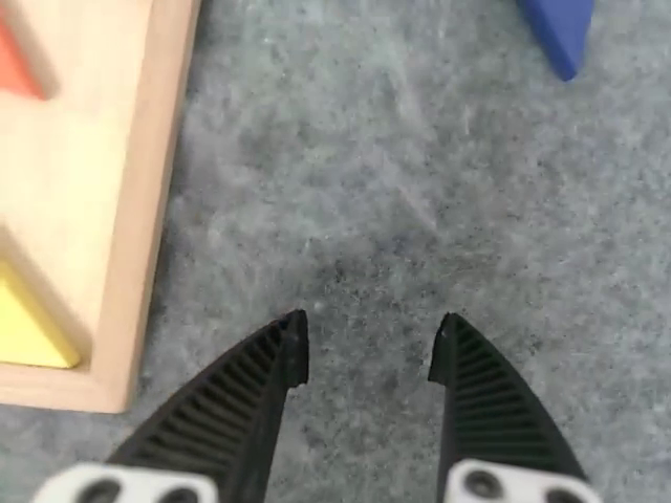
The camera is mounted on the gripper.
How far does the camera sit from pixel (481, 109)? About 0.143 m
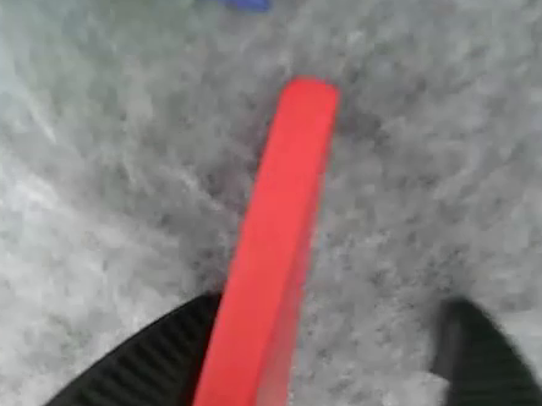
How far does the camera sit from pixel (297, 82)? About 0.091 m
